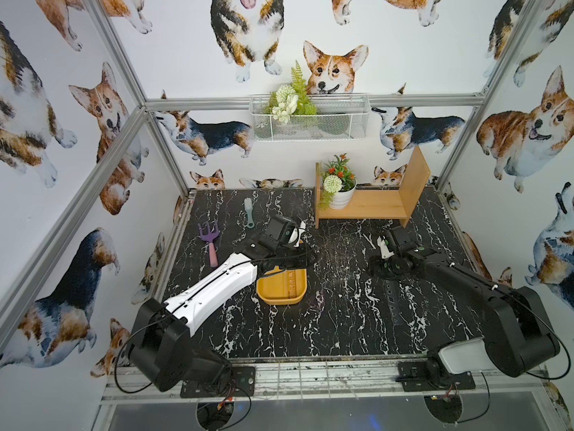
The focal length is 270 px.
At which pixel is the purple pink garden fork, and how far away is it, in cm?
(210, 235), 108.1 cm
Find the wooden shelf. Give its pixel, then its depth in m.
(366, 204), 1.079 m
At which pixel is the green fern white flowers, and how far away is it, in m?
(288, 101), 0.803 m
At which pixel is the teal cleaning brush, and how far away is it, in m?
(248, 203), 1.180 m
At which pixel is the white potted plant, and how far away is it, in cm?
(341, 199), 98.8 cm
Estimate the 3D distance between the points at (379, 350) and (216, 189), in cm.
93.4
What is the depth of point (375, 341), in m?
0.825
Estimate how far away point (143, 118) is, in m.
0.928
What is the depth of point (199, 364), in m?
0.551
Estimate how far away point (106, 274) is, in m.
0.754
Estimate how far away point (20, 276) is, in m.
0.514
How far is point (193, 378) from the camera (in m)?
0.553
